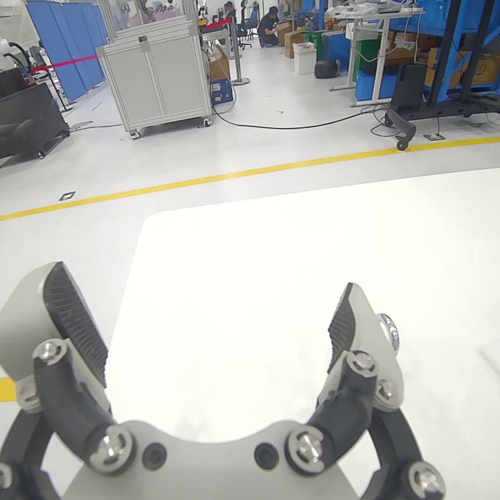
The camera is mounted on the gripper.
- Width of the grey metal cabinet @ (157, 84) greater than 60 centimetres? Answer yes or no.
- Yes.
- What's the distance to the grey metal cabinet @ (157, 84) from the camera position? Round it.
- 256 centimetres or so.
